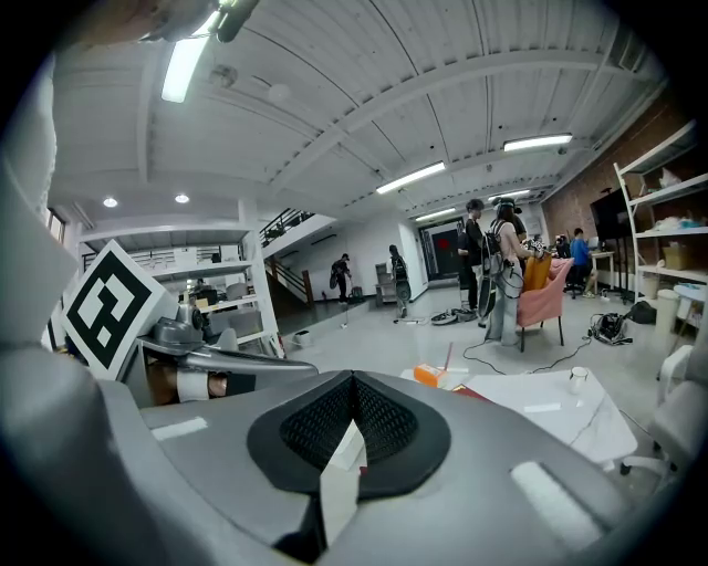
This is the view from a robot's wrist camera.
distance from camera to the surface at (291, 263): 6.87 metres
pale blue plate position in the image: Can't see any pale blue plate
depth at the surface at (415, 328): 2.64 metres
